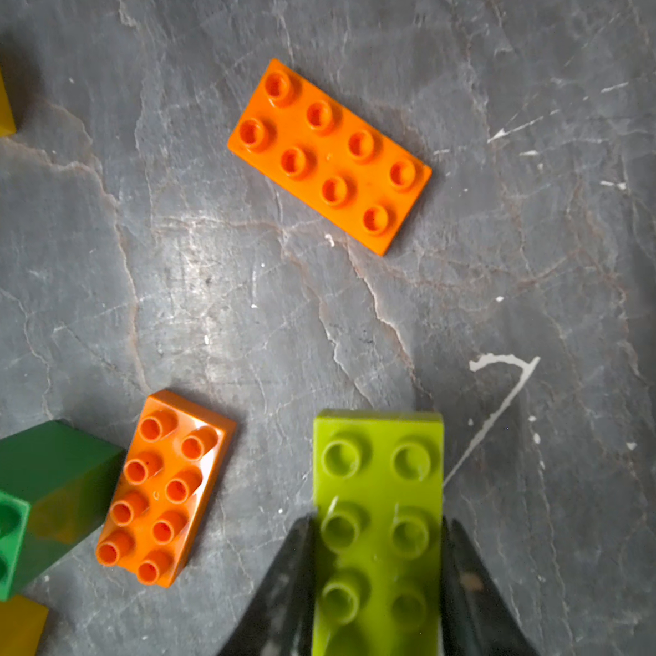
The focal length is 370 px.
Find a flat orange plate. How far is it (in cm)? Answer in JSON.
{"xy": [330, 155], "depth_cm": 12.4}
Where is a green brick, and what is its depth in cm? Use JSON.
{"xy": [15, 508], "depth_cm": 11.1}
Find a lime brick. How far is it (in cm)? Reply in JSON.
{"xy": [379, 480], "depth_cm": 8.4}
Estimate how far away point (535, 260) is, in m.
0.13
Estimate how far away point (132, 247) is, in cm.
13.9
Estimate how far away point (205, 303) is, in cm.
14.0
